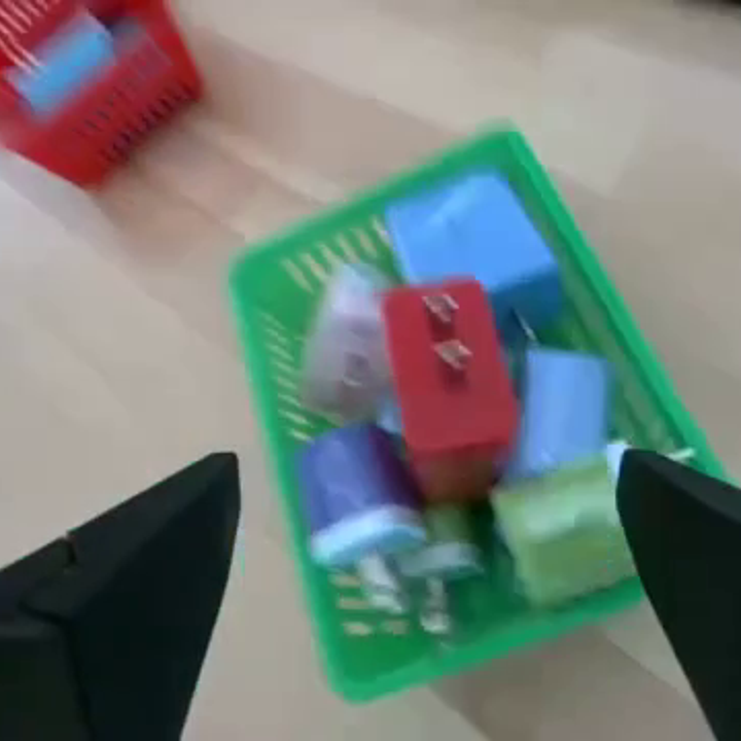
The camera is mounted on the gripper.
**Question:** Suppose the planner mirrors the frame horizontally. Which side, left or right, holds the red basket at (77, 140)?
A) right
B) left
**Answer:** A) right

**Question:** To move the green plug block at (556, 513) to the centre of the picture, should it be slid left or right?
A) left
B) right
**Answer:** A) left

